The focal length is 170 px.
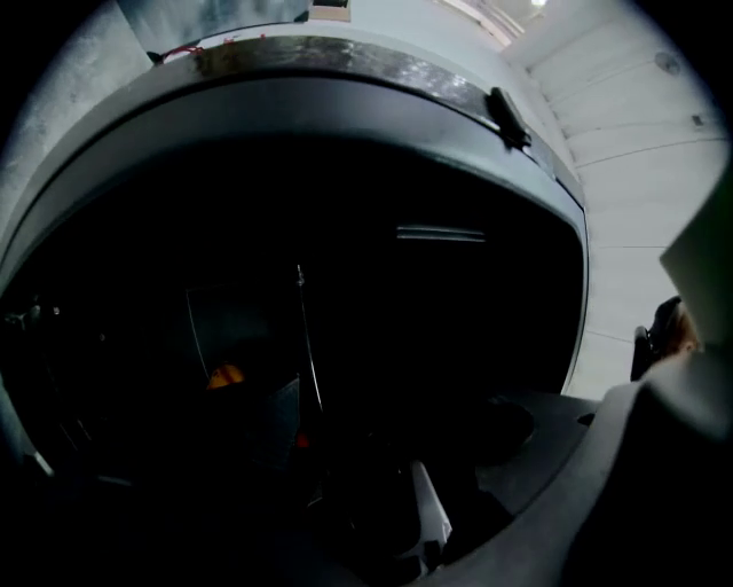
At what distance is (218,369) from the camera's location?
21.8 centimetres

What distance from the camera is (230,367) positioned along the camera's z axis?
9.20 inches
